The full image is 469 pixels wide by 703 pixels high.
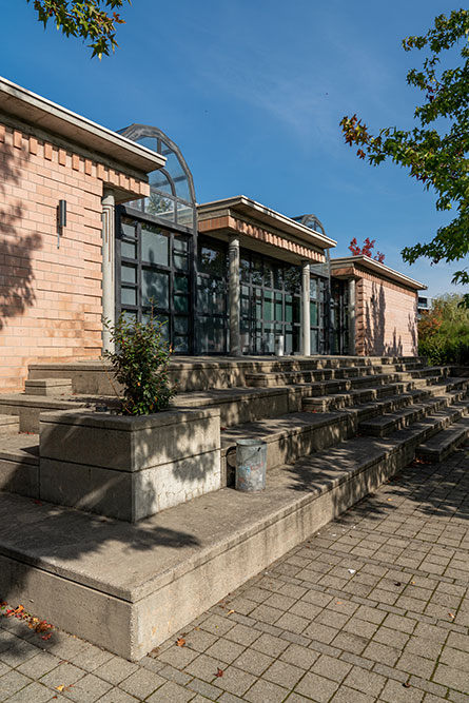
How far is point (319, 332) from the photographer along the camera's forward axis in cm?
2116

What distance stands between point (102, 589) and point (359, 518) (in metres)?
3.56

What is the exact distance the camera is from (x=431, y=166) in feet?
33.9

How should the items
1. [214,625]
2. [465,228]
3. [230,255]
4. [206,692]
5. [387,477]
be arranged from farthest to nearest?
[230,255]
[465,228]
[387,477]
[214,625]
[206,692]

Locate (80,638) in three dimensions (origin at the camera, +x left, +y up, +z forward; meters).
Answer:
(1.00, -1.87, 3.13)

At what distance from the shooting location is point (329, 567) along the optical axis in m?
4.32

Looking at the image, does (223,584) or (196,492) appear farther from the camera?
(196,492)

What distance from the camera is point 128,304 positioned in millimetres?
11555

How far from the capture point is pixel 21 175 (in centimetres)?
780

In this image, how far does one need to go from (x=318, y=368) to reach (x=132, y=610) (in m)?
9.59

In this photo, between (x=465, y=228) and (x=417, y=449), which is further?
(x=465, y=228)

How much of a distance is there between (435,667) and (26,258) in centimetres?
760

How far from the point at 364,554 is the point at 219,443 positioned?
1.78 m

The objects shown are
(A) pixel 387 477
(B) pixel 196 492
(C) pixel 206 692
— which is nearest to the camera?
(C) pixel 206 692

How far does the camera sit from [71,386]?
24.5 feet

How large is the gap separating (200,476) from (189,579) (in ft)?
5.04

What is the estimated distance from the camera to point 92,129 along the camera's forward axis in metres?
8.41

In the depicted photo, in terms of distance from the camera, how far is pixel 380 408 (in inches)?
377

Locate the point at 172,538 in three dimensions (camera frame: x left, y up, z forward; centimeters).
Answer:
(48, -145, 374)

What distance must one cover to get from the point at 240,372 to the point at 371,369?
595 centimetres

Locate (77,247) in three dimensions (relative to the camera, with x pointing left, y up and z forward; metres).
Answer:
(2.86, 1.90, 8.72)

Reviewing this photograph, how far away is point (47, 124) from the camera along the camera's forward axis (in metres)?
8.05

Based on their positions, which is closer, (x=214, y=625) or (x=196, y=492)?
(x=214, y=625)
